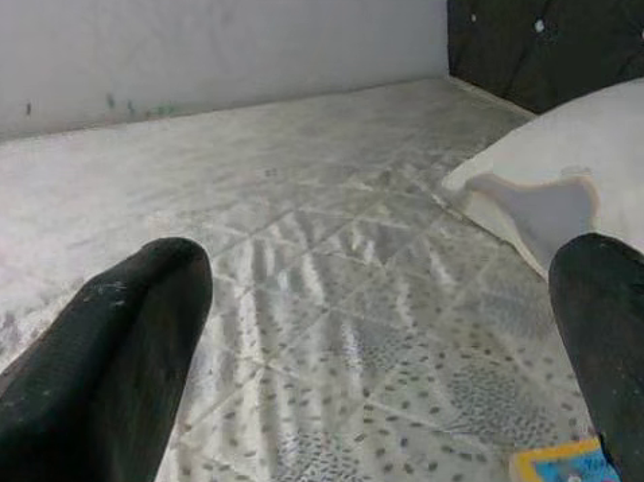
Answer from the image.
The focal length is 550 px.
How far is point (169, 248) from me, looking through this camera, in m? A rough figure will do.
0.09 meters
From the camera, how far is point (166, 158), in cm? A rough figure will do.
102 centimeters
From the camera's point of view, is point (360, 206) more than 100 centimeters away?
No
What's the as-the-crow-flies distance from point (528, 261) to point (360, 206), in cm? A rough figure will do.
25 centimeters
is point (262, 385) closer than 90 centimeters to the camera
Yes
